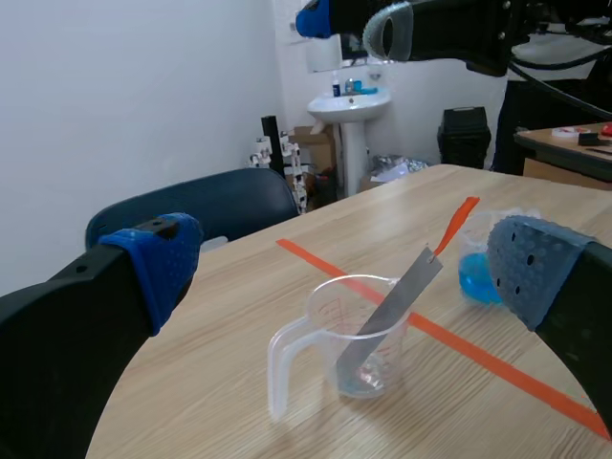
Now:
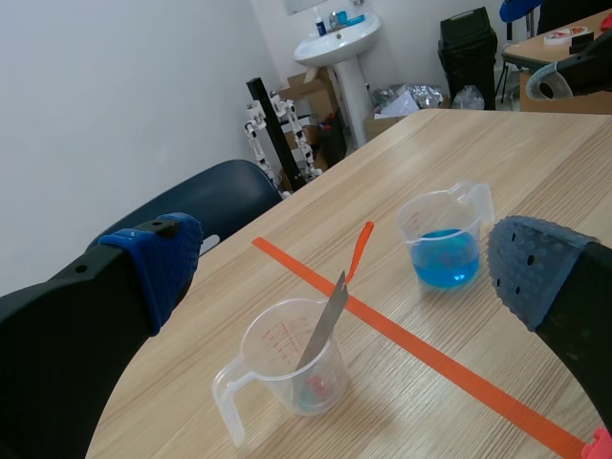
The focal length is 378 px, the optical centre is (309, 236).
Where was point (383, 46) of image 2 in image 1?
[389, 119]
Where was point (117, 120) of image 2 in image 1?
[132, 117]
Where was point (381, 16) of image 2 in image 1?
[392, 93]
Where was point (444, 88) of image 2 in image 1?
hidden
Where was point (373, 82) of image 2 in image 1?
[373, 149]
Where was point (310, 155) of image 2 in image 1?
[304, 200]
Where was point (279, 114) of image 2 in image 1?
[285, 154]
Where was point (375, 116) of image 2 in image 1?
[371, 178]
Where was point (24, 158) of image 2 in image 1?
[29, 127]
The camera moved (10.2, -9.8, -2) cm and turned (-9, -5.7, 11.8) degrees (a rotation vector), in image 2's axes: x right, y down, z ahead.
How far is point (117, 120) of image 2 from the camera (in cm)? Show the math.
Match in image 1: (132, 117)
Lens distortion: small
Corrected for the turn = (132, 117) rotated by (9, 5.7, -11.8) degrees = (141, 92)
Disparity in y = 92 - 120 = -28 px
Pixels from centre = 92 - 236 = -144 px
Depth = (focal length * move down - pixels from centre * move ahead) / disparity = (378 * (-9.8) - (-144) * (-2)) / (-28) = (-3704.4 - 288) / (-28) = -3992.4 / (-28) = 142.6 cm
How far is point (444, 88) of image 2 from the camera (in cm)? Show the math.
Match in image 1: hidden, so can't triangulate
Estimated depth ~ 239.5 cm
